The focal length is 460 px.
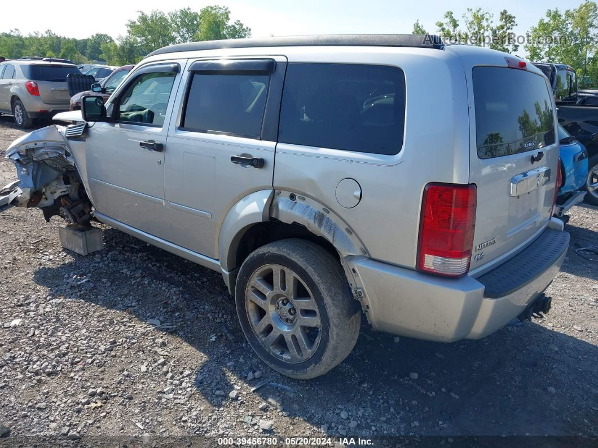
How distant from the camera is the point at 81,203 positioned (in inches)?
193

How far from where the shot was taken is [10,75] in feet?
43.9

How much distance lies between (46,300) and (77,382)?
1.27 metres

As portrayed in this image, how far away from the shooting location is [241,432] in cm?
261

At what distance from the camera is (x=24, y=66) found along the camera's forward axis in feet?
42.3

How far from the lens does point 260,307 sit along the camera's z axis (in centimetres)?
322

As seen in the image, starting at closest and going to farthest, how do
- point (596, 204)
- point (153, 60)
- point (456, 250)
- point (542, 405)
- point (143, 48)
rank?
point (456, 250) < point (542, 405) < point (153, 60) < point (596, 204) < point (143, 48)

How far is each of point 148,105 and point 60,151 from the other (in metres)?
1.27

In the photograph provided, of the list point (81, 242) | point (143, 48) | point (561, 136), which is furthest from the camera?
point (143, 48)

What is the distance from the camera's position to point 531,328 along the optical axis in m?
3.79

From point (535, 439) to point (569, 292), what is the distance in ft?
7.72

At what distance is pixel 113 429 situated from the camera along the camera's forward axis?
260 cm

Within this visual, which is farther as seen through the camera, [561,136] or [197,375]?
[561,136]

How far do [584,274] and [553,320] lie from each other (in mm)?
1359

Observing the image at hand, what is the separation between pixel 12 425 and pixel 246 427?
51.4 inches

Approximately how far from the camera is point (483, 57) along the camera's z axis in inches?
100

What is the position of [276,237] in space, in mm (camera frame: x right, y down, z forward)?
(-159, 97, 3318)

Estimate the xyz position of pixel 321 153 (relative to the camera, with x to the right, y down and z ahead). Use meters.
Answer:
(0.13, -0.40, 2.66)

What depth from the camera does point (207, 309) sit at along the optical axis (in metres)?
3.90

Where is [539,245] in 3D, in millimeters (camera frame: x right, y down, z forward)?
(1628, 145, 3145)

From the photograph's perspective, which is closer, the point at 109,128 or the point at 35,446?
the point at 35,446

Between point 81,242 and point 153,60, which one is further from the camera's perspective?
point 81,242

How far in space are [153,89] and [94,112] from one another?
0.64m
